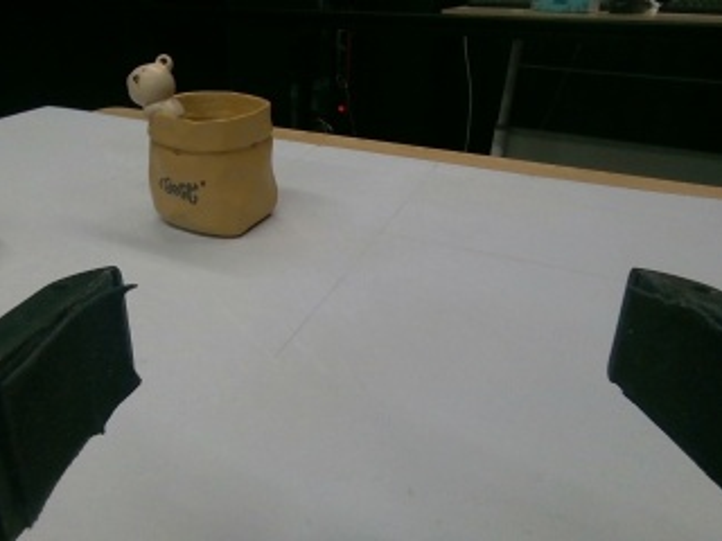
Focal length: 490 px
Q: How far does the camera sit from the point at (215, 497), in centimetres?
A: Approx. 16.0 centimetres
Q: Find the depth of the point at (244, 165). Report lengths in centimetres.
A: Approx. 29.7 centimetres
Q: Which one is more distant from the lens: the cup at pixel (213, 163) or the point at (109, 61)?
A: The point at (109, 61)
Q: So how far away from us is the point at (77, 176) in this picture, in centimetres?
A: Approx. 39.9 centimetres
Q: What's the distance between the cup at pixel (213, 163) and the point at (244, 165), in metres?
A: Approx. 0.020 metres
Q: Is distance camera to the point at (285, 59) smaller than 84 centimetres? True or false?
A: False
